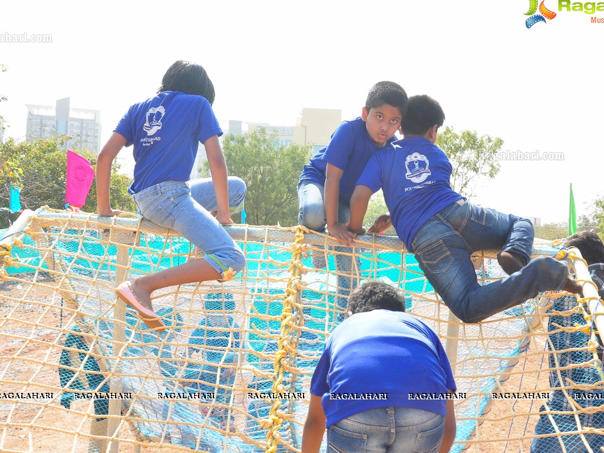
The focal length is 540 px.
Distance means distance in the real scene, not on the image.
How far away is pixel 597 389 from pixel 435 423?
104cm

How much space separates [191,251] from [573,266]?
1.83 m

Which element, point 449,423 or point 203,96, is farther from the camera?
point 203,96

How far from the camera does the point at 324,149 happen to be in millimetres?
2981

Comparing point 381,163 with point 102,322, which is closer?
point 381,163

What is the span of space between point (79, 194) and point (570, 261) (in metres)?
6.52

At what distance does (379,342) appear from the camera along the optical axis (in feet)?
5.27

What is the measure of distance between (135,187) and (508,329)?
237 centimetres

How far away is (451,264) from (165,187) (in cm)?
134

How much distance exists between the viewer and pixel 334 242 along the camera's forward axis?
2.66 metres

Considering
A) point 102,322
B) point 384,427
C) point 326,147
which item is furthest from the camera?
point 102,322

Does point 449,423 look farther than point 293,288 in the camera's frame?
No

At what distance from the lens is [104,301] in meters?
2.49

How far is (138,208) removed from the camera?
8.86 feet

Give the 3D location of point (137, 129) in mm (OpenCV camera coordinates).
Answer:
(-801, -471, 2656)

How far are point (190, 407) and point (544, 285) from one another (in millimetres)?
1924

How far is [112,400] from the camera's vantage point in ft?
9.67

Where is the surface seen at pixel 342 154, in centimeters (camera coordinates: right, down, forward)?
(20, -36, 268)

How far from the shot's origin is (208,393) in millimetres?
2695

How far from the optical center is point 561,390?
2199 mm

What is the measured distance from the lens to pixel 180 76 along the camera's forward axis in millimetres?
2736

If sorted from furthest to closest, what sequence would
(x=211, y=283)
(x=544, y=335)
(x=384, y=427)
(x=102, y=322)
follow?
(x=211, y=283) > (x=102, y=322) > (x=544, y=335) > (x=384, y=427)

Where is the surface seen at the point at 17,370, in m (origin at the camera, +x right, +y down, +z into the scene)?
(-2.59, 1.32, 4.99)
